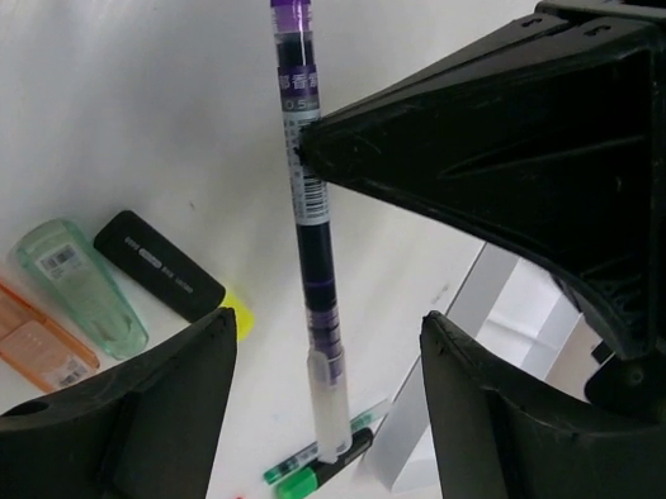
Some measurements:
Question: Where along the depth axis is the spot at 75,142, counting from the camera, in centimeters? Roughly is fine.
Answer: approximately 21cm

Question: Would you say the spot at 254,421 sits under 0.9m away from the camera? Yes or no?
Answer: yes

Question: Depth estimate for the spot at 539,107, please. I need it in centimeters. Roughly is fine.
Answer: approximately 11cm

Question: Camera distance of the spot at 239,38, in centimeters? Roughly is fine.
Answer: approximately 24cm

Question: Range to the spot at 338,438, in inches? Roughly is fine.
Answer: approximately 6in

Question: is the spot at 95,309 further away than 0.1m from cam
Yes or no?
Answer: yes

